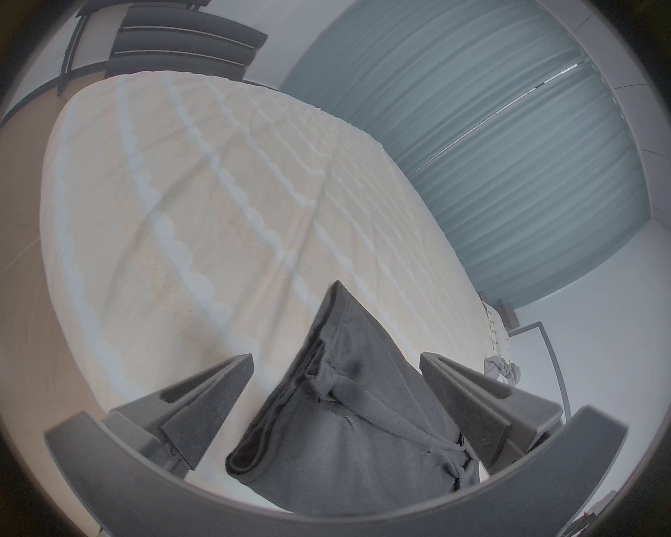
Of the spot at 368,183 and the spot at 294,295, which lies nearer to the camera?
Answer:
spot at 294,295
Of the spot at 411,277 and the spot at 334,327, which lies nearer to the camera?
Answer:
spot at 334,327
Of the spot at 225,234 and the spot at 336,429, which lies nearer to the camera?
Answer:
spot at 336,429
dist the spot at 225,234 to the spot at 368,183, in centimeters? Just the number.
Answer:
39
What's the depth to the spot at 291,327, in centimeters? Just the number.
Answer:
14
How much distance lies between the spot at 411,277 and the spot at 336,429, point to point, in centimeters? Just the number.
Answer:
31
In the actual world, the spot at 291,327 is how far from the spot at 334,327, in centimeters? Just the number.
Answer:
4
